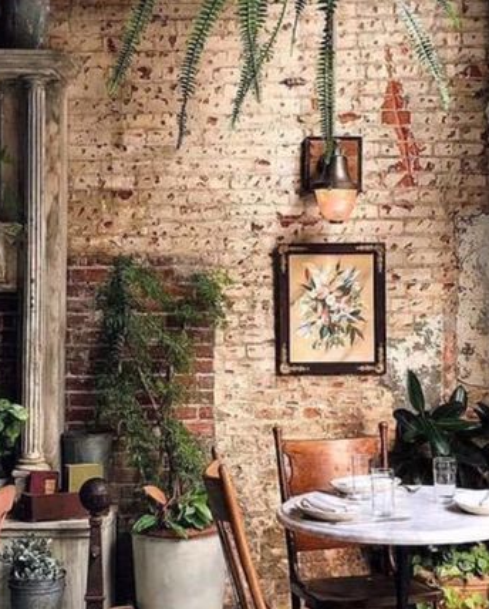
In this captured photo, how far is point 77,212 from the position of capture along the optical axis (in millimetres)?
5204

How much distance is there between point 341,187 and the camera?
491 cm

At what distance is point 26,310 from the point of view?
16.3 feet

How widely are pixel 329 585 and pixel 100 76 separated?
8.27 feet

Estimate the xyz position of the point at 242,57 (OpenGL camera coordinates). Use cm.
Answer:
(-1, 114, -516)

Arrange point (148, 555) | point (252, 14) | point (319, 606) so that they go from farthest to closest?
point (148, 555), point (319, 606), point (252, 14)

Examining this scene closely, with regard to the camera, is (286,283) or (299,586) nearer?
(299,586)

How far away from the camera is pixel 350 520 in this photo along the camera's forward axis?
3.53 meters

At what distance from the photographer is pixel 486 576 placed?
4593mm

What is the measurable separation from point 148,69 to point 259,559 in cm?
230

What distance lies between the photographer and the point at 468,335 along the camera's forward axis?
517 centimetres

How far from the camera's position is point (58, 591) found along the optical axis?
452 centimetres

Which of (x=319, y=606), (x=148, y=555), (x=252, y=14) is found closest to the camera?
(x=252, y=14)

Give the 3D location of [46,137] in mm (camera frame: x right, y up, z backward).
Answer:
(-879, 742, -5012)

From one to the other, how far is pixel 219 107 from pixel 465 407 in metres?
1.74

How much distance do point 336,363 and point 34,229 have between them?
1470mm

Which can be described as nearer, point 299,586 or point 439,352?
point 299,586

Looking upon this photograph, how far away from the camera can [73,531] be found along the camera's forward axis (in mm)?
4802

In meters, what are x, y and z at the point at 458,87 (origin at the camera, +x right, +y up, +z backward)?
(0.98, 1.00, -5.14)

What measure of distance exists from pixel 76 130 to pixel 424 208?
1.64 metres

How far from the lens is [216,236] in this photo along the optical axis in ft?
17.0

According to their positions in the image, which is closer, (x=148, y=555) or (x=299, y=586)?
(x=299, y=586)

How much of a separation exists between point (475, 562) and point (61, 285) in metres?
2.13
